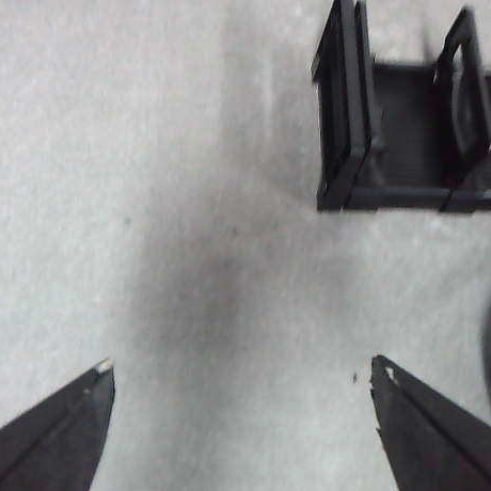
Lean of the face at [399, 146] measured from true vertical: 88 deg
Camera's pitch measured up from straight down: 20 deg
